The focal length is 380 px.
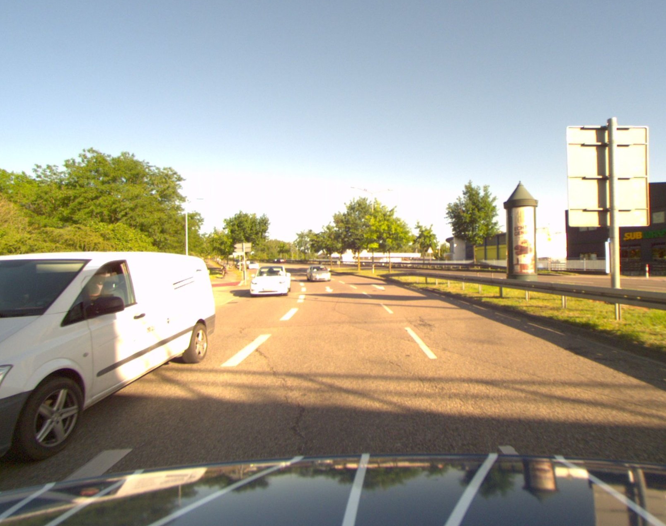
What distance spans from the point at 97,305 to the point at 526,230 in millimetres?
18743

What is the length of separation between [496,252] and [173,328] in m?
61.3

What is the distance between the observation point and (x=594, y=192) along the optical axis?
10.6 m

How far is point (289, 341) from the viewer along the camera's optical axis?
29.0ft

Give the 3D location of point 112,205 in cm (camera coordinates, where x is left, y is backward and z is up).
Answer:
(2386, -4389, 632)

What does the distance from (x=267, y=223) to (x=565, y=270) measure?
32760mm

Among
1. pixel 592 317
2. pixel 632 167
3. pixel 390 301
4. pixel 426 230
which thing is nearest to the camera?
pixel 592 317

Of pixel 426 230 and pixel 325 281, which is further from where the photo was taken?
pixel 426 230

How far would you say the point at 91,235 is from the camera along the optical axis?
3612 cm

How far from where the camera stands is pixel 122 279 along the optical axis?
16.1ft

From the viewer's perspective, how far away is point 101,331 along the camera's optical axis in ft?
13.7

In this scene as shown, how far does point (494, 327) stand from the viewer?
9063 millimetres

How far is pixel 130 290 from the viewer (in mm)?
4950

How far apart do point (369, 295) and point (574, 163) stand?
11.5 metres

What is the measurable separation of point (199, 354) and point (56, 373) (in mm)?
3185

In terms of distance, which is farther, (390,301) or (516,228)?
(516,228)

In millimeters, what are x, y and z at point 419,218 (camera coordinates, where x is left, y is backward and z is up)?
(-12813, -54294, 6431)

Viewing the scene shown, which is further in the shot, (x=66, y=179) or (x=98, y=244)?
(x=66, y=179)

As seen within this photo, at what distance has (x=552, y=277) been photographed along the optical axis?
26.7m

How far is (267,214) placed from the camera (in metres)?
47.1

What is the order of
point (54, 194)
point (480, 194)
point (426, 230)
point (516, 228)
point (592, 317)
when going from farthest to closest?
point (426, 230), point (54, 194), point (480, 194), point (516, 228), point (592, 317)

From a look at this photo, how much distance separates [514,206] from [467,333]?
12.6 meters

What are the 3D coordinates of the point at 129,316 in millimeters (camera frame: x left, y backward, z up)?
(2450, -4861, -661)
